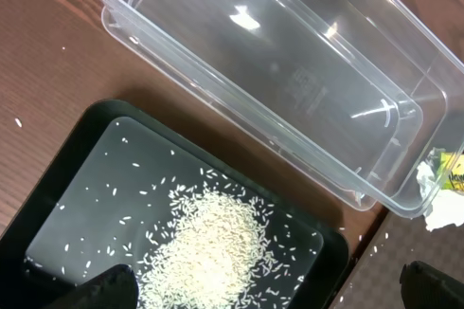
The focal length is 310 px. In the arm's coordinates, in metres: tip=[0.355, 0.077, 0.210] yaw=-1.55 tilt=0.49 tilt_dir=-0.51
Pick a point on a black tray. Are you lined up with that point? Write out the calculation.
Black tray: at (65, 227)
Going straight down, the gripper lands at: (208, 197)
Gap right in the picture ≈ -0.127 m
Gap up in the picture ≈ -0.025 m
Picture right, in the arm's axes = (cos(yaw), sin(yaw)) = (cos(-1.55), sin(-1.55)) = (0.021, -1.000)
Picture up, in the arm's axes = (-sin(yaw), cos(yaw)) = (1.000, 0.021)
Move = gap right * picture right + gap up * picture up = -0.127 * (0.021, -1.000) + (-0.025) * (1.000, 0.021) = (-0.028, 0.126) m
Target = tip + move = (0.355, 0.077) + (-0.028, 0.126) = (0.327, 0.203) m
Length of the move = sqrt((-0.028)^2 + 0.126^2) = 0.129 m
Lined up (within 0.02 m)? 0.129 >= 0.02, so no
